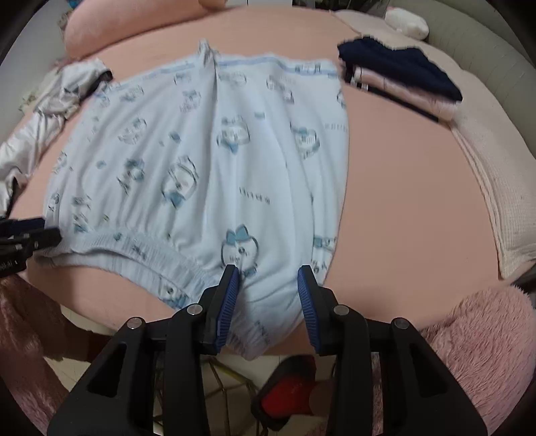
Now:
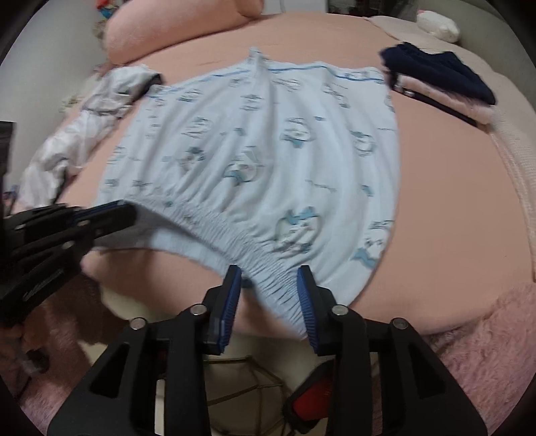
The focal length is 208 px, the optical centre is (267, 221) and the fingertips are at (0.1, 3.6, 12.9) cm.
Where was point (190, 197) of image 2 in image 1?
[123, 215]
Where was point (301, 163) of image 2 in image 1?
[236, 169]
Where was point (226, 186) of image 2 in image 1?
[159, 201]
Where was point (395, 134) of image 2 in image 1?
[344, 133]
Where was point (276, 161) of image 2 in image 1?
[211, 169]
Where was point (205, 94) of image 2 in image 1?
[148, 91]
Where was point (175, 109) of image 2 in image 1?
[116, 110]
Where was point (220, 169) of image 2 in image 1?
[153, 180]
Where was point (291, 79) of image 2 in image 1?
[237, 74]
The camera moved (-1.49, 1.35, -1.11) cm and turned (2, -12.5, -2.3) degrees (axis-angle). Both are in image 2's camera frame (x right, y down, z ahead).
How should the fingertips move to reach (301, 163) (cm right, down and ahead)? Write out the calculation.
Match in image 1: (236, 169)
Lens distortion: too large to triangulate
Depth by eye ≈ 16.3 cm
Right of the camera ≈ 2.8 cm
Down from the camera ≈ -4.8 cm
From the fingertips = (right, down, depth) - fingertips = (2.8, -4.8, 16.3) - (0.1, 3.6, 12.9) = (2.7, -8.4, 3.4) cm
Would closing now pinch that exact spot? no
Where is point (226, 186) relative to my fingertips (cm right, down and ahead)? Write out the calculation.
Match in image 1: (159, 201)
Lens distortion: too large to triangulate
Depth by eye ≈ 16.0 cm
Right of the camera ≈ -3.3 cm
Down from the camera ≈ -2.8 cm
From the fingertips = (right, down, depth) - fingertips = (-3.3, -2.8, 16.0) - (0.1, 3.6, 12.9) = (-3.4, -6.4, 3.1) cm
Would closing now pinch that exact spot? no
